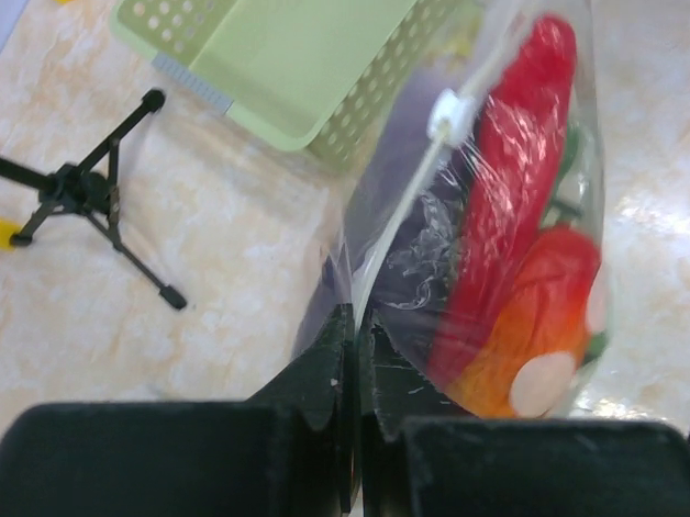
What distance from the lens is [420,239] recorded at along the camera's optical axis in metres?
0.145

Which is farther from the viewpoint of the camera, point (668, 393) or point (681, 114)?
point (681, 114)

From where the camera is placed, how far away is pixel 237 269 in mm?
378

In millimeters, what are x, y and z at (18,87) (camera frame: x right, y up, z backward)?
(-343, 180, -500)

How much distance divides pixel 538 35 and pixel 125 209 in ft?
1.232

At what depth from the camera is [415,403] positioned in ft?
0.254

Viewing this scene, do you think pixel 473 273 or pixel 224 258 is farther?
pixel 224 258

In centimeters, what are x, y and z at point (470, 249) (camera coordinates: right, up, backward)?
(4.0, 0.3, -15.0)

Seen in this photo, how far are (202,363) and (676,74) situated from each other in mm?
395

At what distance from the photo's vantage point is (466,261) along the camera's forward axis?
5.92 inches

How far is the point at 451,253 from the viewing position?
14.9cm

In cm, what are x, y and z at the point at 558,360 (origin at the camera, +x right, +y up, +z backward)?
(7.5, -3.6, -16.3)

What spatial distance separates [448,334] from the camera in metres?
0.153

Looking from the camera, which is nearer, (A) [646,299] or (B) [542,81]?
(B) [542,81]

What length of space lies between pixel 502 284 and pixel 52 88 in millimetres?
514

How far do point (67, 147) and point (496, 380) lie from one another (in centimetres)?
46.3

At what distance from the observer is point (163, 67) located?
1.094 ft

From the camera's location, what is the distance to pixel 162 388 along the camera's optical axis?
37.8 centimetres

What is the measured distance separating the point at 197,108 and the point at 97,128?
0.110 m

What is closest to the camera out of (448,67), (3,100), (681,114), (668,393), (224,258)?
(448,67)

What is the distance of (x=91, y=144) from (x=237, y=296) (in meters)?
0.223

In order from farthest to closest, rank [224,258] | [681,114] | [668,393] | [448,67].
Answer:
[224,258] > [681,114] > [668,393] > [448,67]

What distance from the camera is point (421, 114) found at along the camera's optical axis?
0.488 feet
